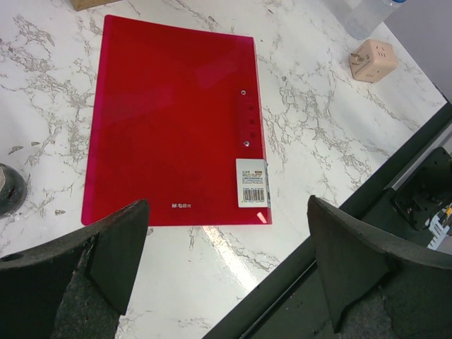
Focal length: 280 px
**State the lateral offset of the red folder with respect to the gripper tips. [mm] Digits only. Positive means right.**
-83

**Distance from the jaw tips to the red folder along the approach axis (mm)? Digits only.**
224

